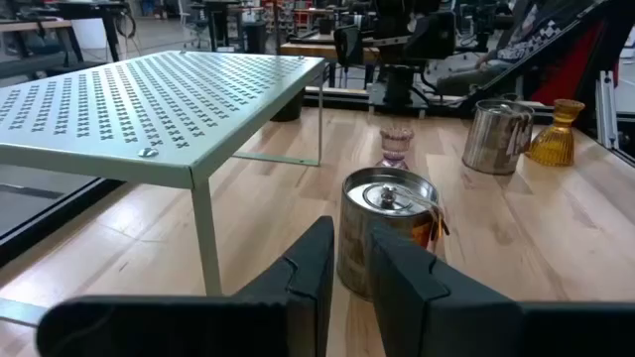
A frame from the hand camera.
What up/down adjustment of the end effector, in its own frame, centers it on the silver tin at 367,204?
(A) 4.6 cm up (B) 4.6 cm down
B
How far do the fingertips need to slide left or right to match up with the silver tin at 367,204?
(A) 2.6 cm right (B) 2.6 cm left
A
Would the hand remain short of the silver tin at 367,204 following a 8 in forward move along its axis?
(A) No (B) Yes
A
